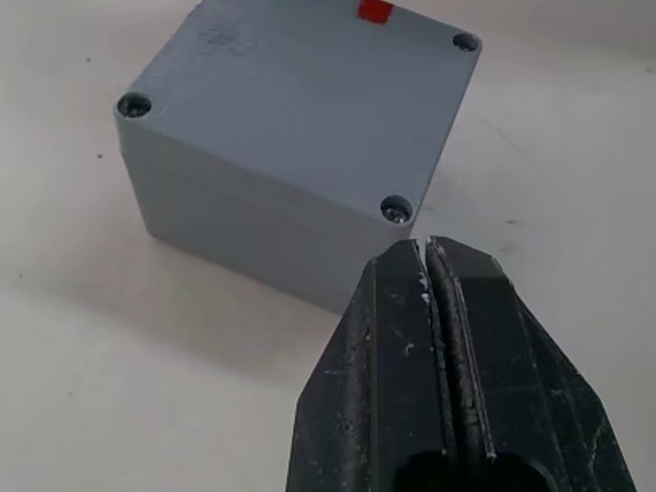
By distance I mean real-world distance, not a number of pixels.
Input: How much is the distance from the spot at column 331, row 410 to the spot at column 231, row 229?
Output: A straight line from the spot at column 331, row 410 to the spot at column 231, row 229 would be 10.5 centimetres long.
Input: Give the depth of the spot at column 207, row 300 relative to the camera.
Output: The camera sees the spot at column 207, row 300 at a depth of 18.6 centimetres.
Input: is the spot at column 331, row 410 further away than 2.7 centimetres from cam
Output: Yes.
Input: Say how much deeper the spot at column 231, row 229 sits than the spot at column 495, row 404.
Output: Along the optical axis, the spot at column 231, row 229 is offset behind the spot at column 495, row 404 by 10.5 centimetres.
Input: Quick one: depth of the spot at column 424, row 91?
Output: The image puts the spot at column 424, row 91 at a depth of 15.7 centimetres.
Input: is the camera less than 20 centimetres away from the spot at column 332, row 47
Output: Yes.
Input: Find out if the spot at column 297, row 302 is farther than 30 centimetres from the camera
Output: No.
